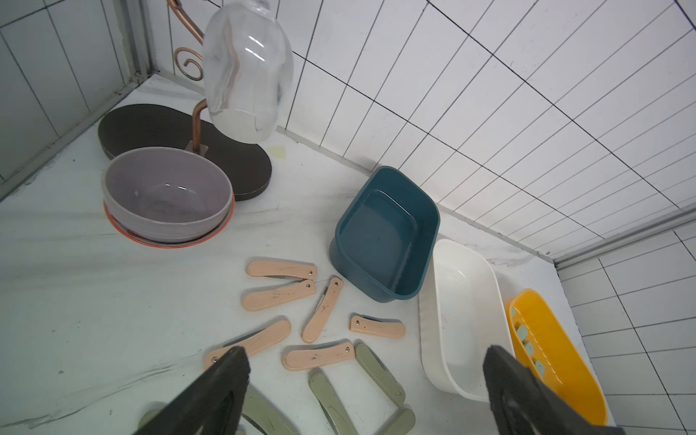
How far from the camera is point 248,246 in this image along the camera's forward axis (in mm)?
353

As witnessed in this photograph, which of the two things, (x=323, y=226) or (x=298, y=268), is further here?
(x=323, y=226)

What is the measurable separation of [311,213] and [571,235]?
76.6cm

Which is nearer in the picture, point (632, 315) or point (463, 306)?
point (463, 306)

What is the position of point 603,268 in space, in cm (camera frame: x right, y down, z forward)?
(72.2, 13.7, 72.8)

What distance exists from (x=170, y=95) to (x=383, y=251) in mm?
447

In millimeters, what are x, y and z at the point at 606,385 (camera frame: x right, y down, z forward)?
(646, 410, 640)

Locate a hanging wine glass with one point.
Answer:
(249, 71)

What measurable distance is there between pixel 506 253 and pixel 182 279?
72.3cm

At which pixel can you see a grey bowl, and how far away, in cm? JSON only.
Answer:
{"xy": [165, 196], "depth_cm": 29.9}

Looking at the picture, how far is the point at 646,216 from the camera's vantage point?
2.095ft

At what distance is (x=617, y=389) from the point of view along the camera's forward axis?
619 mm

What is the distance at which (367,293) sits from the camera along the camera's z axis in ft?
1.284

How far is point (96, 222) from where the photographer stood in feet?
0.934

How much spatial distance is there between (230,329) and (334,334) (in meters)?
0.136

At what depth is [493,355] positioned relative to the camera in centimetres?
8.8

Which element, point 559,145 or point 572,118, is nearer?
point 572,118

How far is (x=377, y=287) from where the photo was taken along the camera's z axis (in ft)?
1.165

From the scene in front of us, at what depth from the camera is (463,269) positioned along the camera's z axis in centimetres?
52.1
